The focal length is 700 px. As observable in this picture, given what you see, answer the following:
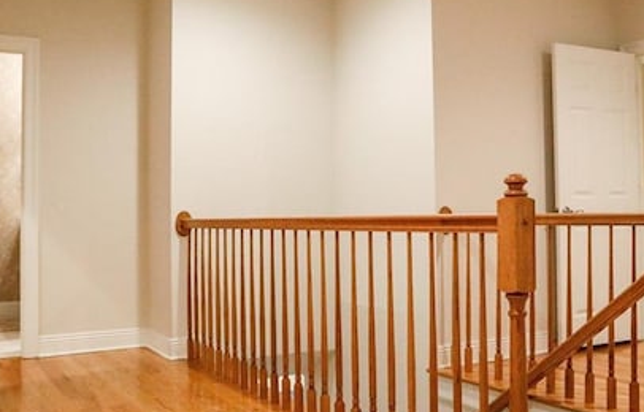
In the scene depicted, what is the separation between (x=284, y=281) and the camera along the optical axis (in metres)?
3.11

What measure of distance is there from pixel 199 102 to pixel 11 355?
1983mm

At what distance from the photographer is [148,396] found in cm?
341

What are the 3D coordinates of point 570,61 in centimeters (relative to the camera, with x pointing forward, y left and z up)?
(424, -154, 90)

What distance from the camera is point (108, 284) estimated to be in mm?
4637

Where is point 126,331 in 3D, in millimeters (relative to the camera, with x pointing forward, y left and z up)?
(4680, 1278, -825)

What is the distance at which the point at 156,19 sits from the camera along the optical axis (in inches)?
182

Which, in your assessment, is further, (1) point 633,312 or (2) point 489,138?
(2) point 489,138

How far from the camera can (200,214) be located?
14.4 ft

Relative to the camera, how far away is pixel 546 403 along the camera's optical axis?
310cm

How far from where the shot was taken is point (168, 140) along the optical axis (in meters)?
4.33

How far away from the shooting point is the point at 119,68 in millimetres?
4697

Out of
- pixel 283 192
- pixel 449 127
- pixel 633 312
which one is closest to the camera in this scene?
pixel 633 312

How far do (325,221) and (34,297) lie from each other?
2537mm

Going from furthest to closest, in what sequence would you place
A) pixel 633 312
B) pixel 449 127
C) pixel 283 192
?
pixel 283 192, pixel 449 127, pixel 633 312

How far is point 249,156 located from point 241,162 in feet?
0.22

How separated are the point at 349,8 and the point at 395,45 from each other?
66 centimetres

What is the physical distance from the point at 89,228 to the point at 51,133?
640 mm

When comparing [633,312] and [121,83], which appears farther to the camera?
[121,83]

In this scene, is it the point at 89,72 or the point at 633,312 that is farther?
the point at 89,72

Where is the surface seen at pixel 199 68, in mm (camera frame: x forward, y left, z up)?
(4377, 756, 850)

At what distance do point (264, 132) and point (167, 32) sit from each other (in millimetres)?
852

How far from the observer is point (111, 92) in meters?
4.67
